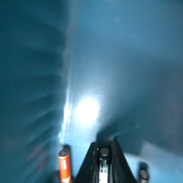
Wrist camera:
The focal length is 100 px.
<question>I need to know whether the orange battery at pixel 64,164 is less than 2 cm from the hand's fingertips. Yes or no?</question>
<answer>No.</answer>
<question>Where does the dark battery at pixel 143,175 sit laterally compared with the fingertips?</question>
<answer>3.4 cm right.</answer>
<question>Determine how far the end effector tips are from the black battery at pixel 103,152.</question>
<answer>1.1 cm.</answer>
